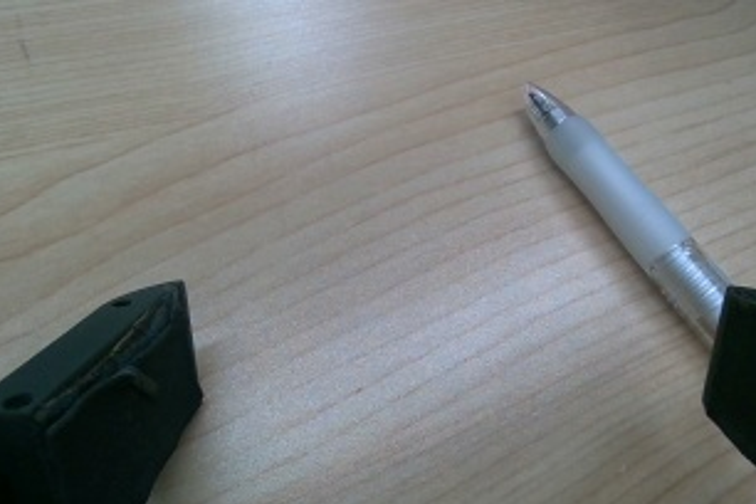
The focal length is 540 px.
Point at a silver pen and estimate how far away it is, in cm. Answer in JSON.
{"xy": [651, 233], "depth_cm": 11.1}
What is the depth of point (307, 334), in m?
0.104
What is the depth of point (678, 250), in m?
0.108
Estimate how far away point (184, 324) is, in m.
0.081
